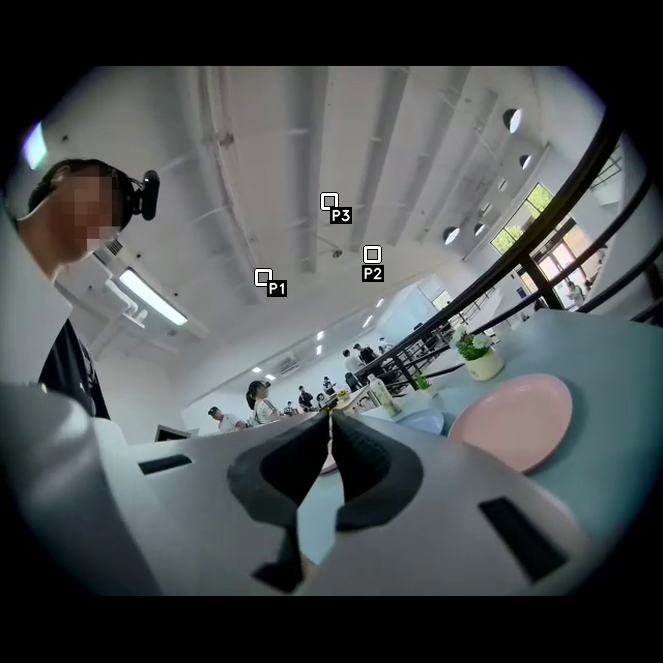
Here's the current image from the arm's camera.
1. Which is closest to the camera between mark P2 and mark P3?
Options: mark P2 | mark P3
mark P3
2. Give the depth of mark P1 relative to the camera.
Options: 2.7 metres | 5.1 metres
2.7 metres
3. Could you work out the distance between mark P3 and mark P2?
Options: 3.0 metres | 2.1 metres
2.1 metres
